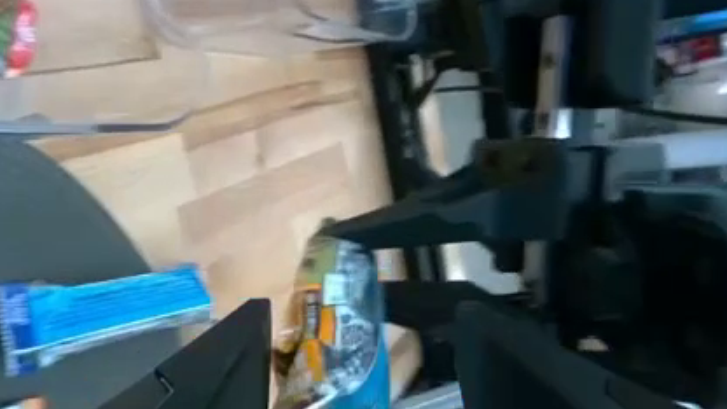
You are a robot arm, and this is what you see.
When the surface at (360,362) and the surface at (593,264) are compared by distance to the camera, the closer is the surface at (360,362).
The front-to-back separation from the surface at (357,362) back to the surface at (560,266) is 8.7 centimetres.
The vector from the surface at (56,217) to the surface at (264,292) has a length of 17.5 centimetres.
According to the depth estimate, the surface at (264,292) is 41.4 centimetres from the camera.
